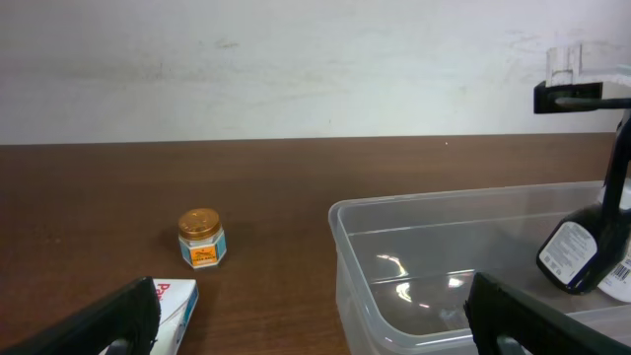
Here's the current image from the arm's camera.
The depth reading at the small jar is 30 centimetres.
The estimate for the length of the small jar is 6 centimetres.
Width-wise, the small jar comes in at 4 centimetres.
